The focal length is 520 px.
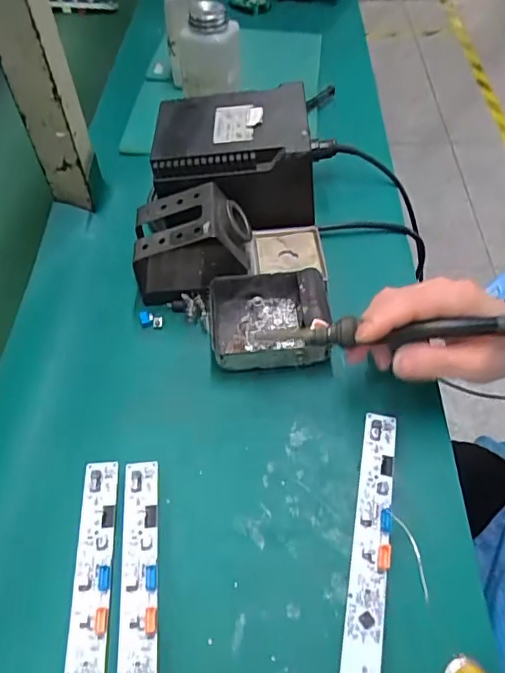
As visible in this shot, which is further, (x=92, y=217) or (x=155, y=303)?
(x=92, y=217)

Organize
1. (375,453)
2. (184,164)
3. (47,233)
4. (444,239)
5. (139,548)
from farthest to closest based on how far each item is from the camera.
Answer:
(444,239) → (47,233) → (184,164) → (375,453) → (139,548)

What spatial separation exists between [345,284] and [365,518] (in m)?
0.323

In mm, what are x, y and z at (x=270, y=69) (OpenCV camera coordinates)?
(25, -361, 708)

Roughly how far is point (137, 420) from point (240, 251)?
0.512 ft

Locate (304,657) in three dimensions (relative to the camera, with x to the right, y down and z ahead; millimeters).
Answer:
(30, 182, 298)

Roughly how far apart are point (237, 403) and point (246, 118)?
0.249 meters

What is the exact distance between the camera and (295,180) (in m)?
0.450

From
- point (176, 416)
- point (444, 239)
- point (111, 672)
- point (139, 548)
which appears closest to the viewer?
point (111, 672)

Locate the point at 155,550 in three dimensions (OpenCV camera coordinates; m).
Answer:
(-0.059, 0.132, 0.323)

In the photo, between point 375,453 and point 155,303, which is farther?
point 155,303

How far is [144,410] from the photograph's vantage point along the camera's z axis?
40.5 cm

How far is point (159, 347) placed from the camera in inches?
17.27

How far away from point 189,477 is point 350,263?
0.314 m

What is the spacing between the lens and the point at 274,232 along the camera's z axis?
1.586 feet

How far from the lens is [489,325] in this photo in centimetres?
33.6

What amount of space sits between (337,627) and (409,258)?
1.328 feet

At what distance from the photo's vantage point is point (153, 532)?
0.330m

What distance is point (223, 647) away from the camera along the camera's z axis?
0.300 meters

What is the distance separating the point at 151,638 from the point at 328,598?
0.105 meters

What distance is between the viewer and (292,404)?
0.397 metres

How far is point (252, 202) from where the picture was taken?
0.466 meters

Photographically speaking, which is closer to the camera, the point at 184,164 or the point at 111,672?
the point at 111,672
